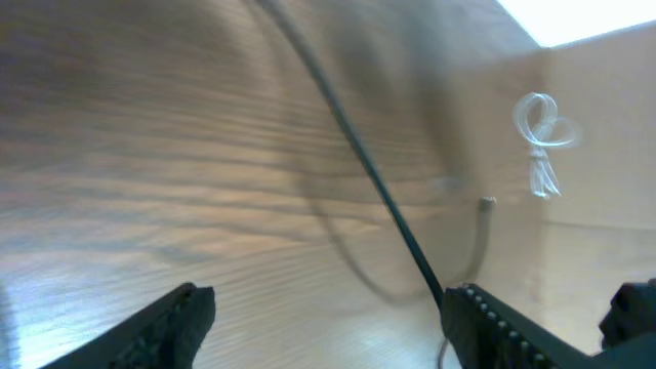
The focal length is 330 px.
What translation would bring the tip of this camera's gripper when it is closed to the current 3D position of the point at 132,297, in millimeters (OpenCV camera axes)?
(-105, 26, 81)

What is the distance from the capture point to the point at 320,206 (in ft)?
0.897

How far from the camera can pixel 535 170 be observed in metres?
0.742

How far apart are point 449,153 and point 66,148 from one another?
15.77 inches

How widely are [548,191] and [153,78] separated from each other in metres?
0.850

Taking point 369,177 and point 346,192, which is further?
point 369,177

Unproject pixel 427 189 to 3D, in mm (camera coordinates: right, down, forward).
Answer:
(116, 5, 398)

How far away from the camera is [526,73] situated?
68.9cm

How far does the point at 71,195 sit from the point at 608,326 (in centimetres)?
28.4

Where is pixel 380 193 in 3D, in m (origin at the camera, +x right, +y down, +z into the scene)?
(0.050, 0.008, 0.332)

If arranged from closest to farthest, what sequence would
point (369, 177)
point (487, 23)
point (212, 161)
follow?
1. point (212, 161)
2. point (369, 177)
3. point (487, 23)

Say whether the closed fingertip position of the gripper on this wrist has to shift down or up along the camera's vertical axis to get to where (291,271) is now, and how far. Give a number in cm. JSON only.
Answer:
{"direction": "down", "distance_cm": 3.2}

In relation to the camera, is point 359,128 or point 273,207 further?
point 359,128

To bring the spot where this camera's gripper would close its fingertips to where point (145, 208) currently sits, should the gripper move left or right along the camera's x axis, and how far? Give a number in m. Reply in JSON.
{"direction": "left", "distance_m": 0.100}

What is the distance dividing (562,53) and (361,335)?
0.795 meters

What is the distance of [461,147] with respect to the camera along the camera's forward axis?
465 millimetres

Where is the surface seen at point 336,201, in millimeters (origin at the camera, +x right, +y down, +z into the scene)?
(5, 14, 287)

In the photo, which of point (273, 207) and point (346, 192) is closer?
point (273, 207)

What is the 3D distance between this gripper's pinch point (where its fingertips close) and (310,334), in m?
0.193

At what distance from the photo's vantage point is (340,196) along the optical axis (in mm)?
290

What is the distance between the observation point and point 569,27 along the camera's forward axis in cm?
66.9

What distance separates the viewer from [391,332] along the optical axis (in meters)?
0.349

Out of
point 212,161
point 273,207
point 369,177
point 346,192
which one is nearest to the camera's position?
point 212,161

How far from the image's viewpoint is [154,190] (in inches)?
7.20

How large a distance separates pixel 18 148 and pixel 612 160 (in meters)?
0.909

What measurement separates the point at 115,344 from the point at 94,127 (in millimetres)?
140

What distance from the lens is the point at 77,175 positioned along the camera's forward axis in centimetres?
15.8
